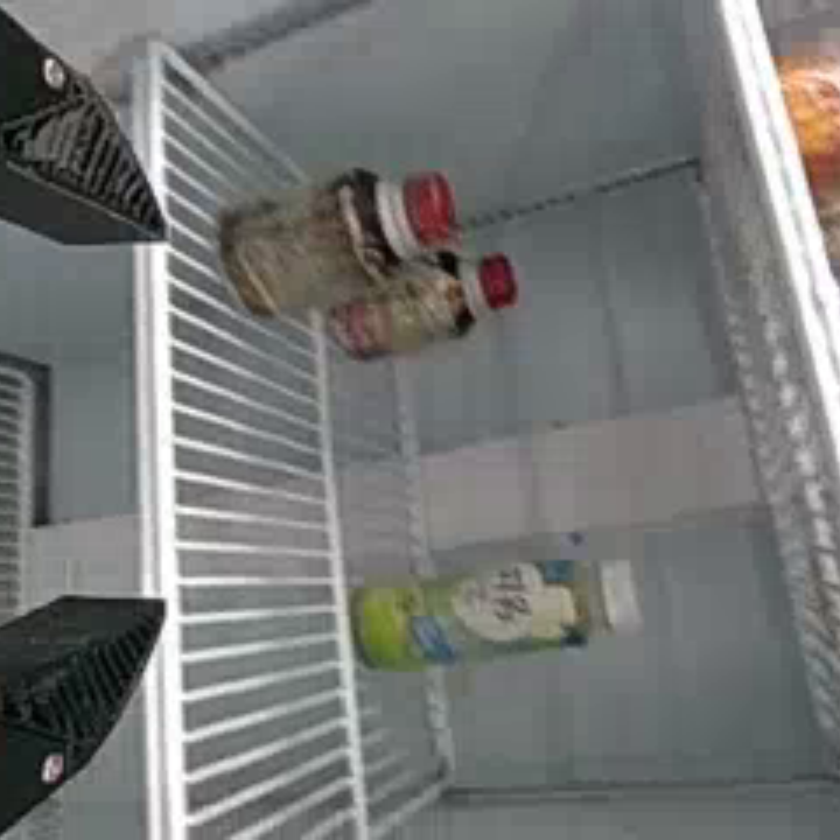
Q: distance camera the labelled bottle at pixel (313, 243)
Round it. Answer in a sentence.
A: Measured from the camera, the labelled bottle at pixel (313, 243) is 16 in away.
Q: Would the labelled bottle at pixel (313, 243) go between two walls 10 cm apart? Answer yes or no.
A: Yes.
